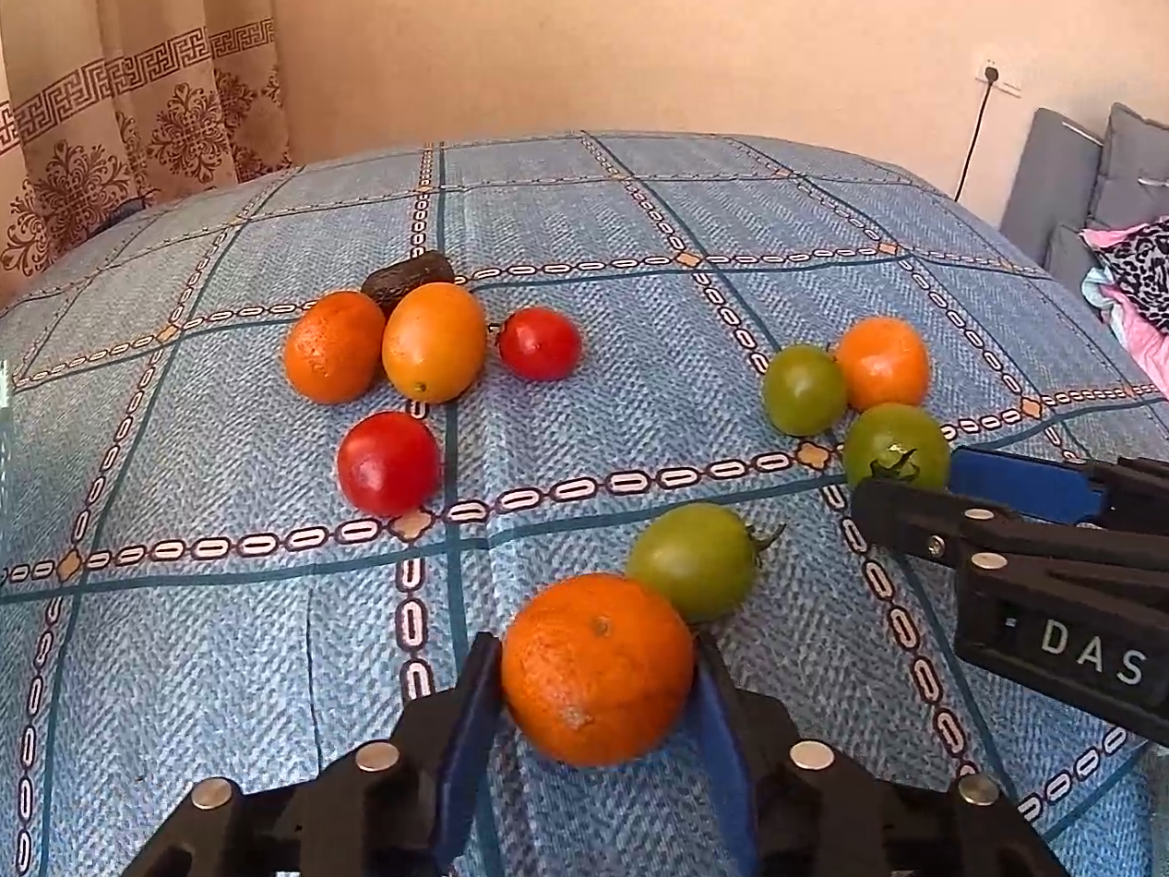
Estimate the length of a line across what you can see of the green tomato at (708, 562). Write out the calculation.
Actual size ≈ 2.8 cm
Edges: (644, 529), (753, 585)
Size in pixels = √((753 - 644)² + (585 - 529)²) = 123 px
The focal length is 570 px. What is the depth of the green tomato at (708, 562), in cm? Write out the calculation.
Distance = focal length × actual size / size in pixels = 570 × 2.8 / 123 = 13.0 cm
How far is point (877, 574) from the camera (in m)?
0.14
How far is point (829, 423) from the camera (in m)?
0.17
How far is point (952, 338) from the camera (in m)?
0.22
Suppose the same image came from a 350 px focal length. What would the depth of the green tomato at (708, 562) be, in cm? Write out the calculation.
Distance = focal length × actual size / size in pixels = 350 × 2.8 / 123 = 8.0 cm
